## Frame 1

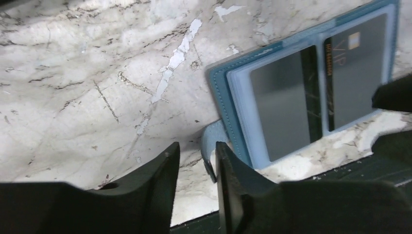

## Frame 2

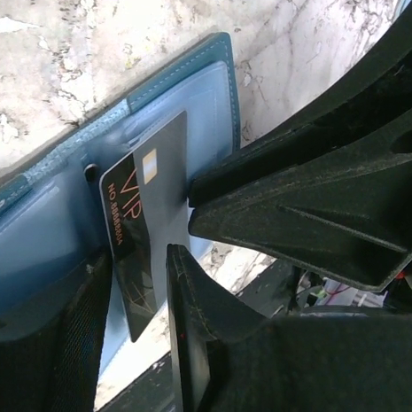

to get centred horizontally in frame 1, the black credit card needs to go left.
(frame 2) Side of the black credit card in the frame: left.
